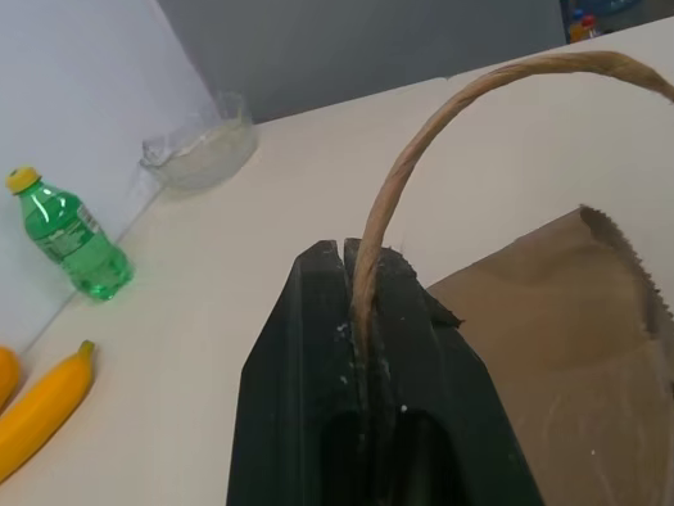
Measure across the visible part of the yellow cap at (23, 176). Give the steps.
Real span ≈ 2.9 cm
Edges: (8, 188), (32, 169)
Span in pixels = sqrt((32 - 8)^2 + (188 - 169)^2) = 31 px
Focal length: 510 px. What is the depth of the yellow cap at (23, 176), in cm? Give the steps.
Distance from the camera = focal length * real span / span in pixels = 510 * 2.9 / 31 = 47.7 cm
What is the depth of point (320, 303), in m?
0.070
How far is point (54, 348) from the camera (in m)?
0.522
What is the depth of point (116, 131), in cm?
68.1
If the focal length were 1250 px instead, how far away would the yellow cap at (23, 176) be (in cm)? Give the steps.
Distance from the camera = focal length * real span / span in pixels = 1250 * 2.9 / 31 = 116.9 cm
